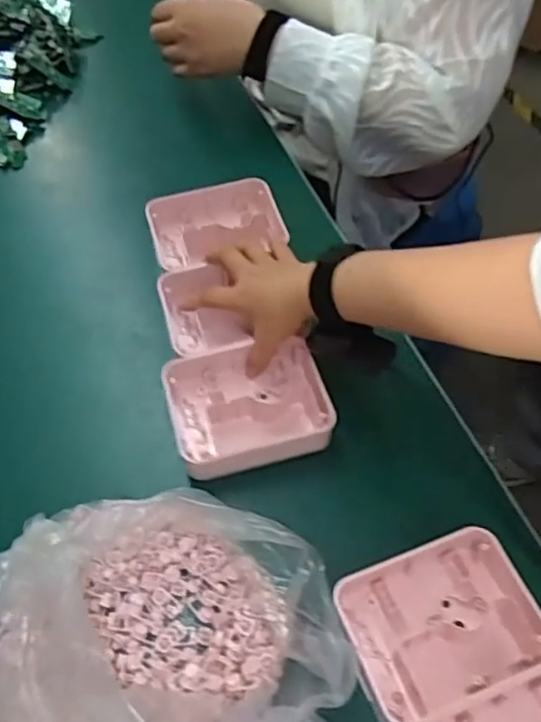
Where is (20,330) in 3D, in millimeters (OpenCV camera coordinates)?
(-245, -30, 620)

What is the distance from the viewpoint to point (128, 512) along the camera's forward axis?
0.476 meters

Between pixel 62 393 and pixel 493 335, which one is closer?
pixel 493 335

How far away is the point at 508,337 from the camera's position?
16.27 inches

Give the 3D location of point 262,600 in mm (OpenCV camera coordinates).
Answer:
(-6, 173, 465)

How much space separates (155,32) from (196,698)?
674 mm

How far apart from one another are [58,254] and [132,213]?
9.7cm

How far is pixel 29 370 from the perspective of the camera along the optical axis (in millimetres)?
612

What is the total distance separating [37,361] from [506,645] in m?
0.465

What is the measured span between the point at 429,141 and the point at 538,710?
542 millimetres

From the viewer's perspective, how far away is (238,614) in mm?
461

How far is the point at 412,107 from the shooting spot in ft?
2.248

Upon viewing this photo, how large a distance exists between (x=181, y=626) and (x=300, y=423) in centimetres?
18.9

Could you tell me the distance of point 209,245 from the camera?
63.7 centimetres

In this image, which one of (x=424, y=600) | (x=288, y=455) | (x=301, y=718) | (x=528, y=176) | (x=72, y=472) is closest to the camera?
(x=301, y=718)

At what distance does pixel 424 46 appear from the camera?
26.09 inches

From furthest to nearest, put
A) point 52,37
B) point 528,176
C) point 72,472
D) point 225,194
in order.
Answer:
1. point 528,176
2. point 52,37
3. point 225,194
4. point 72,472

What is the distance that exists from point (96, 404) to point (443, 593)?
0.346 metres

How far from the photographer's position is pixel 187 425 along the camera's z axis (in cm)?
55.7

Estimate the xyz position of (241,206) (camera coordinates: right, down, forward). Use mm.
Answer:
(-31, -160, 673)

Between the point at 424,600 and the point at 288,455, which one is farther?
the point at 288,455

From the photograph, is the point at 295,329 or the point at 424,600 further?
the point at 295,329

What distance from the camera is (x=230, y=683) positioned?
1.437 feet
